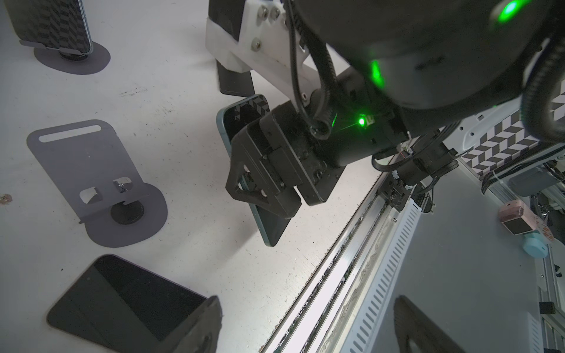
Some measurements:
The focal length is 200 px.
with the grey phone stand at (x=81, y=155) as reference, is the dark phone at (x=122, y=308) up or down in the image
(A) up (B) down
B

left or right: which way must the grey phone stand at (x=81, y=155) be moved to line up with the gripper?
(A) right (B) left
A

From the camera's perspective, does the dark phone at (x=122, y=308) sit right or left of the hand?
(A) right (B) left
B

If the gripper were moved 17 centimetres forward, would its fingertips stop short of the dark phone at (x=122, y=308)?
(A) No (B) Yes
A

